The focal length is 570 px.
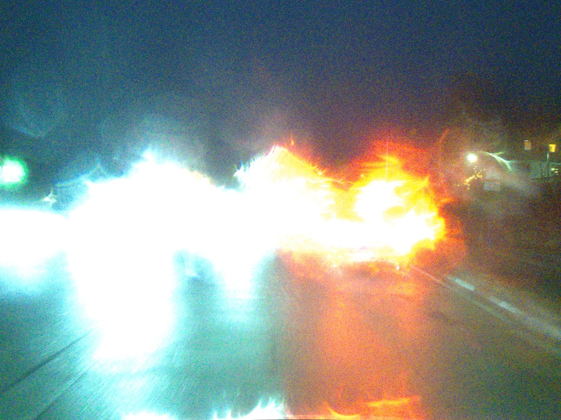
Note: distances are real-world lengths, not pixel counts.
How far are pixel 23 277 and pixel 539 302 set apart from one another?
32.5 feet

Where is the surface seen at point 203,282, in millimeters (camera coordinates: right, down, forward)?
(-1553, 1402, 11559)

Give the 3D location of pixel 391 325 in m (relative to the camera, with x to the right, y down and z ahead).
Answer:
(1.47, 1.47, 7.51)

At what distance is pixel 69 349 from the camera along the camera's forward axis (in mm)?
6254

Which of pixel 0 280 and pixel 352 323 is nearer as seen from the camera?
pixel 352 323

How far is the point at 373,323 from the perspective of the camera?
7575 millimetres

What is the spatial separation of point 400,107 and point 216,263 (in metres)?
19.2

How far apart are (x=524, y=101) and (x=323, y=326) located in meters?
16.5

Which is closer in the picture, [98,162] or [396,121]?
[396,121]

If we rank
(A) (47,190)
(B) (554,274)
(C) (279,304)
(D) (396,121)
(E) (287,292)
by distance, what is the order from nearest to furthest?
(C) (279,304)
(E) (287,292)
(B) (554,274)
(D) (396,121)
(A) (47,190)

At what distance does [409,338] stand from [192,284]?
212 inches

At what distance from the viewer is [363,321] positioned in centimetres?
786

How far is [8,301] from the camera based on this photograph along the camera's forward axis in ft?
29.9

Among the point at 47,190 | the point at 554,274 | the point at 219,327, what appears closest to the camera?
the point at 219,327

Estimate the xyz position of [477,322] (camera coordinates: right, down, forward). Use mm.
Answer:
(2753, 1504, 7851)

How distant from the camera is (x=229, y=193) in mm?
73012

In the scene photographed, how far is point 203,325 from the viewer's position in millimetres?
7375

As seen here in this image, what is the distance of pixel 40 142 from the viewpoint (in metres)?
43.8

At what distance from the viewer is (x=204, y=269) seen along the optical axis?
14.0 metres

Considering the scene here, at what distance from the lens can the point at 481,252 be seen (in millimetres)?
21157

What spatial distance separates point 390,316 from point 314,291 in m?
2.86

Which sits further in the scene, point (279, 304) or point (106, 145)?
point (106, 145)

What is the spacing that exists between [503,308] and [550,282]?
2.91 meters
